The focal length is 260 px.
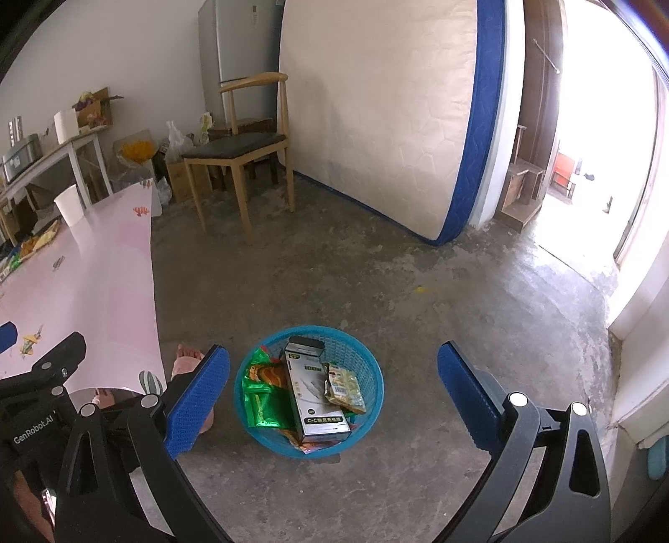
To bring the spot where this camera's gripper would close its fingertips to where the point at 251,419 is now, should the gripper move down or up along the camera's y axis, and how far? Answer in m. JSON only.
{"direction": "down", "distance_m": 0.177}

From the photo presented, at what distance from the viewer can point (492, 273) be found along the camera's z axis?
918 millimetres

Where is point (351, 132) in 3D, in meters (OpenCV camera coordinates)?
(0.098, -0.712, 1.129)

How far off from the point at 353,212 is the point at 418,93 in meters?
0.67

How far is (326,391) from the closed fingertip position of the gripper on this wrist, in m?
0.32

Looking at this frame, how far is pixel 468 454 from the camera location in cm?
44.3

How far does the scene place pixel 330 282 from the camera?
35.51 inches

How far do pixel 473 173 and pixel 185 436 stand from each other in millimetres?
1093

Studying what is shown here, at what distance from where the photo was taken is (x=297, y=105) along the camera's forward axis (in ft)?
4.50

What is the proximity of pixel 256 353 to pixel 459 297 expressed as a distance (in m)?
0.71

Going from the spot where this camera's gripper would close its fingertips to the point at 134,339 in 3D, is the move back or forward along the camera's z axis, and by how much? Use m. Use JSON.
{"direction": "forward", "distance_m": 0.072}

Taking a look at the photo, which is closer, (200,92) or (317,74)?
(317,74)

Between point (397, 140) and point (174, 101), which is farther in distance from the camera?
point (174, 101)

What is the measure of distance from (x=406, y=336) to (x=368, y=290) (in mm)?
217

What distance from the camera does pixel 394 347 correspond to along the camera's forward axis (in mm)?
696

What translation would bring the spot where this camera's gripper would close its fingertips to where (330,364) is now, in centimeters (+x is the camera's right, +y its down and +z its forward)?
(-0.3, 12.3, 31.7)

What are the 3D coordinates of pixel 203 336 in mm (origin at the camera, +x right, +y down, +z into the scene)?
(-402, 189, 726)

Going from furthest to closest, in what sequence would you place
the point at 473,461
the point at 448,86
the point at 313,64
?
the point at 313,64, the point at 448,86, the point at 473,461

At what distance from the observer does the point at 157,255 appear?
106.6 centimetres

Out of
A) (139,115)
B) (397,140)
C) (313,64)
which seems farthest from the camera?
(139,115)

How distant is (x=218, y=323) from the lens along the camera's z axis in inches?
30.20

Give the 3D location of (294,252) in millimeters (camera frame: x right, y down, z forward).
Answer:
(-150, -97, 1034)

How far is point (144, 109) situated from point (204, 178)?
1.14m

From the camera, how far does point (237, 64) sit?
129.1 cm

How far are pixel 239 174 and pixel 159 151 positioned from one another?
1413mm

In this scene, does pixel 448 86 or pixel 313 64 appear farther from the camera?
pixel 313 64

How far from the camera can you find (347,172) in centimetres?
127.7
